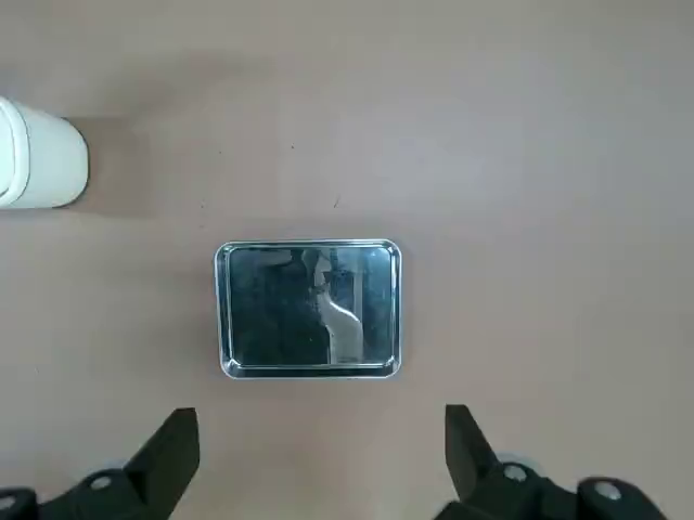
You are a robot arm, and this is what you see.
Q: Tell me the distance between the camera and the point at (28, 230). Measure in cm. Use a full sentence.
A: Seen from the camera, the point at (28, 230) lies at a depth of 61.1 centimeters.
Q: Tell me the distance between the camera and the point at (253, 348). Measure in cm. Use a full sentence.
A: Seen from the camera, the point at (253, 348) lies at a depth of 62.4 centimeters.
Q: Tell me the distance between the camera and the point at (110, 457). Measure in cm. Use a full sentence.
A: Seen from the camera, the point at (110, 457) lies at a depth of 65.5 centimeters.
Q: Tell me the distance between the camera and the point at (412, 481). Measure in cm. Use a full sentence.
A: Seen from the camera, the point at (412, 481) lies at a depth of 65.2 centimeters.
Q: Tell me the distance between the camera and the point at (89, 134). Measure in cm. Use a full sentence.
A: Seen from the camera, the point at (89, 134) lies at a depth of 59.2 centimeters.
